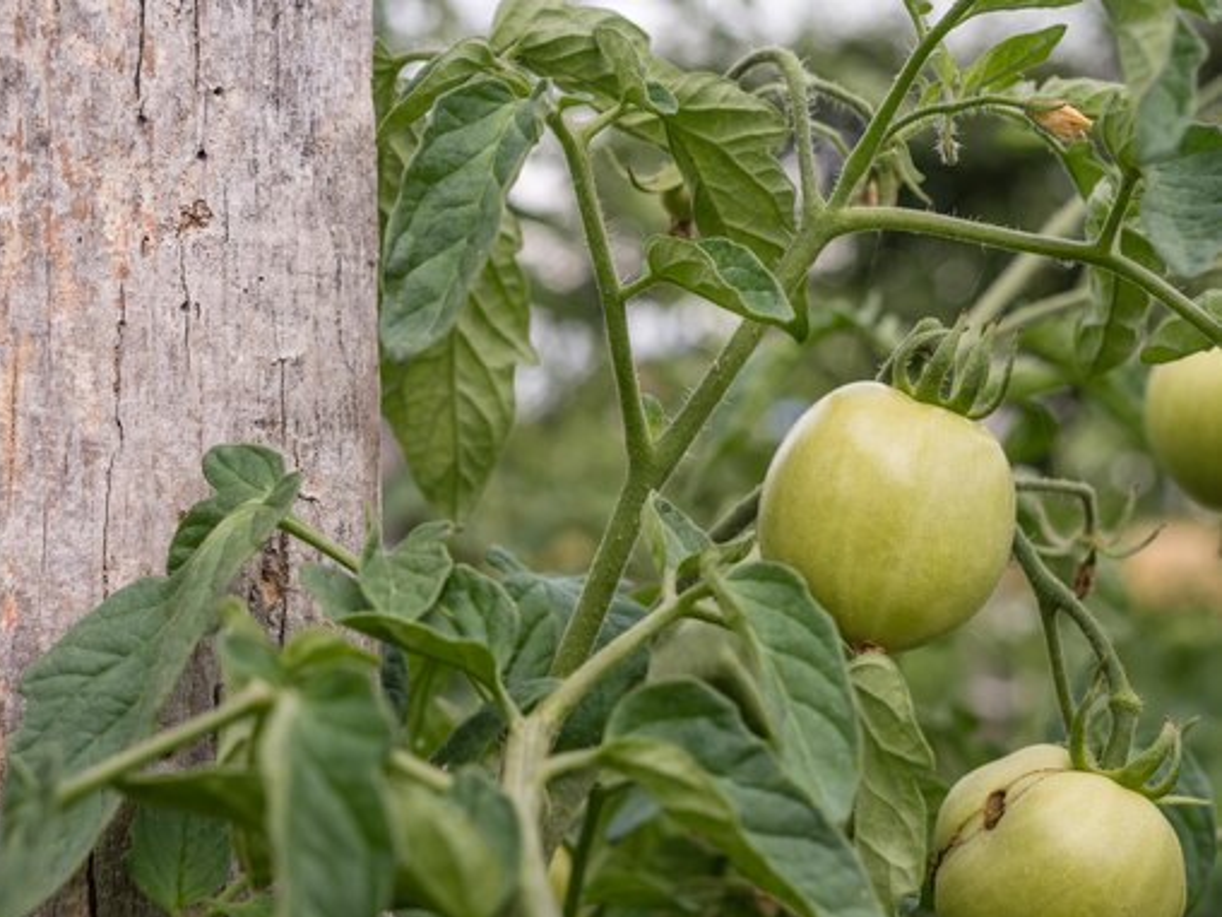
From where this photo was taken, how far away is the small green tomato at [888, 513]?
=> The small green tomato at [888, 513] sits about 59.1 centimeters away.
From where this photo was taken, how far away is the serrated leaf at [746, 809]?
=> The serrated leaf at [746, 809] sits about 52.1 centimeters away.
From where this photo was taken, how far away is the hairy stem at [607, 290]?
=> The hairy stem at [607, 290] sits about 62.4 centimeters away.
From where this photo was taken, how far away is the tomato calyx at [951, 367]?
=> The tomato calyx at [951, 367] sits about 62.2 centimeters away.
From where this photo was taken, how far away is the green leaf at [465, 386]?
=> The green leaf at [465, 386] sits about 73.8 centimeters away.
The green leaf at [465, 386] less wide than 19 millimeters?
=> No
